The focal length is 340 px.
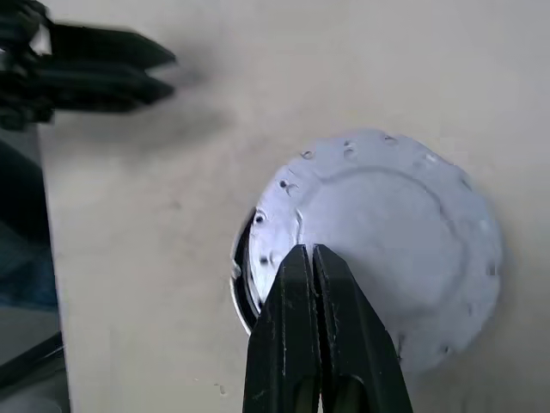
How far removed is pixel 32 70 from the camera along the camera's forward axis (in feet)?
0.531

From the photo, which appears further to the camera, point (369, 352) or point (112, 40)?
point (112, 40)

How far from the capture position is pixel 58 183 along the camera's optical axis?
0.229 m

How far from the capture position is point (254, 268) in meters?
0.108

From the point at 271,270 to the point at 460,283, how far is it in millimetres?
56

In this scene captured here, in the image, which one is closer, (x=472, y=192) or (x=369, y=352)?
(x=369, y=352)

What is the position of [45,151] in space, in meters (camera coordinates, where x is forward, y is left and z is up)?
(0.243, 0.164, 0.039)

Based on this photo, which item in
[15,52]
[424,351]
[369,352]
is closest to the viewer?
[369,352]

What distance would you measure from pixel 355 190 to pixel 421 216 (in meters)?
0.021

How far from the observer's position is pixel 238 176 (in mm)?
196

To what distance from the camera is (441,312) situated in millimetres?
97

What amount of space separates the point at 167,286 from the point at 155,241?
29mm

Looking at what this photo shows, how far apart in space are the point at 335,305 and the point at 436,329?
4.5cm

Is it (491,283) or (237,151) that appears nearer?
(491,283)

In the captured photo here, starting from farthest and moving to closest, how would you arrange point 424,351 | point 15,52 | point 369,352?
point 15,52
point 424,351
point 369,352

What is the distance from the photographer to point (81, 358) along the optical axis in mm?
175

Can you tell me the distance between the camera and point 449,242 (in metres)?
0.101

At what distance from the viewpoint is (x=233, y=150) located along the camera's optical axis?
20.6 centimetres

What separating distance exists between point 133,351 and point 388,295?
134 mm

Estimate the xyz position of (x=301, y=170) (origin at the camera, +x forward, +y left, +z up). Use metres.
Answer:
(0.115, -0.010, 0.012)

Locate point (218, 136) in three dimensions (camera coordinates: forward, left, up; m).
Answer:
(0.214, 0.033, 0.043)

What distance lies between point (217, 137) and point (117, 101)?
0.061 m

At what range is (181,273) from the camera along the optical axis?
180 mm
